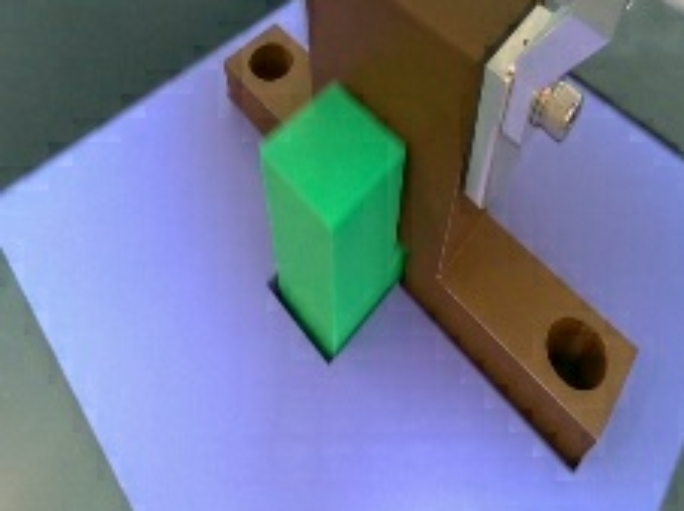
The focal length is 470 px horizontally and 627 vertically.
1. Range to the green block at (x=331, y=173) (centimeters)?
Somewhere near 13.0cm.
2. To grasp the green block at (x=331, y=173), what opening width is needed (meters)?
Looks like 0.039m.
